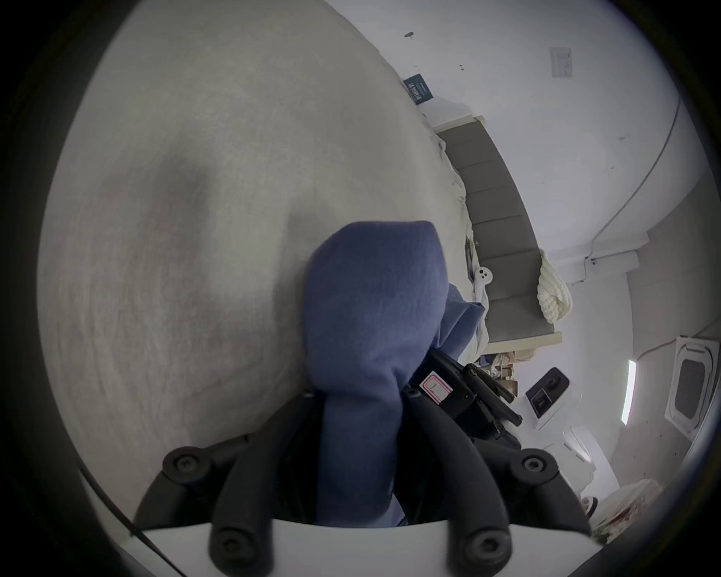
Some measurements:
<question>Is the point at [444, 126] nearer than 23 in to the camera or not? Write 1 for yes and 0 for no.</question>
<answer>0</answer>
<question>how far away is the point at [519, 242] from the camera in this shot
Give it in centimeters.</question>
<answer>67 cm from the camera.</answer>
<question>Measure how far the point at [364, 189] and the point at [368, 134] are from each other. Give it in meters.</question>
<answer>0.09 m</answer>
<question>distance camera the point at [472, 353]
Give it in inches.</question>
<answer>Its depth is about 22 in.</answer>
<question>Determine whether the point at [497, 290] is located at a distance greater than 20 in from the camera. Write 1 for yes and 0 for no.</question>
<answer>1</answer>
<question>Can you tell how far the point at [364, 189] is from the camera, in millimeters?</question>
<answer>162 mm from the camera.</answer>
